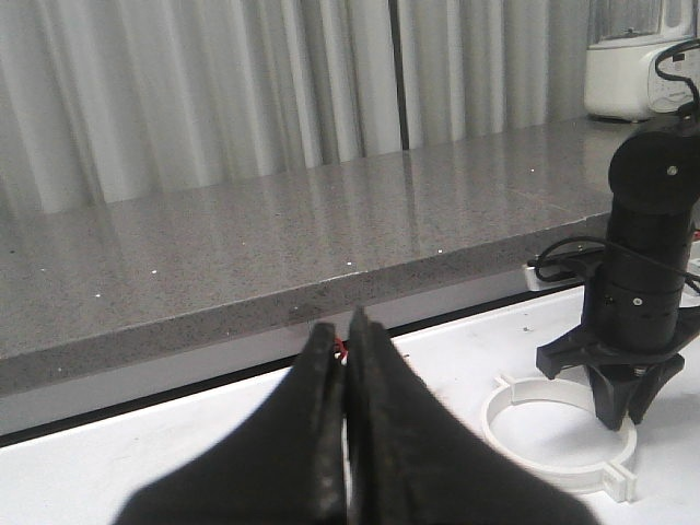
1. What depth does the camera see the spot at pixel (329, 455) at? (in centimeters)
7.0 cm
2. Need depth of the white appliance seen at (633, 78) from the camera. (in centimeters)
116.6 cm
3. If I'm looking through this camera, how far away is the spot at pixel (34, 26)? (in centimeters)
101.9 cm
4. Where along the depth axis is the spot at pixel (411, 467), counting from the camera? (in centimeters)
6.4 cm
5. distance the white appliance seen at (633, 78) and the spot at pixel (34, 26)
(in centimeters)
121.7 cm
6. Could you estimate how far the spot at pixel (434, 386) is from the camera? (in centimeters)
55.6 cm
